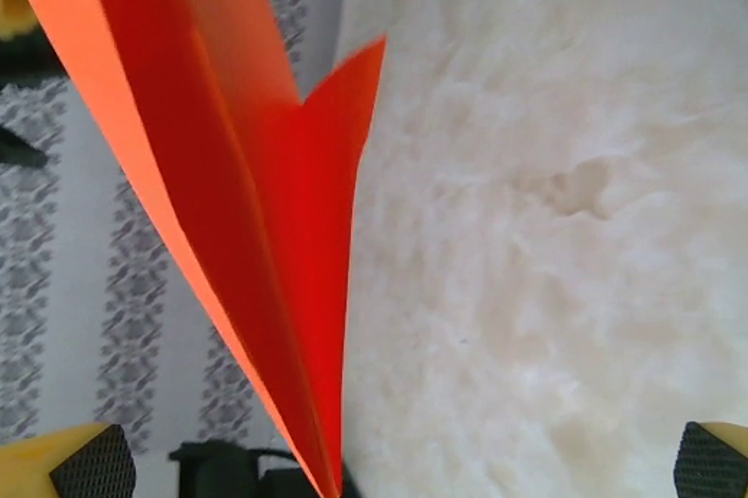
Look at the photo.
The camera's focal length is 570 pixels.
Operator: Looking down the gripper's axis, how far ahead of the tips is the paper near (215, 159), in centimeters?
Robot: ~2.7 centimeters
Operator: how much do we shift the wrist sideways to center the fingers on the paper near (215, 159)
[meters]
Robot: left 0.033 meters
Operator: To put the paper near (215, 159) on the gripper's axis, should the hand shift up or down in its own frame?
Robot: up
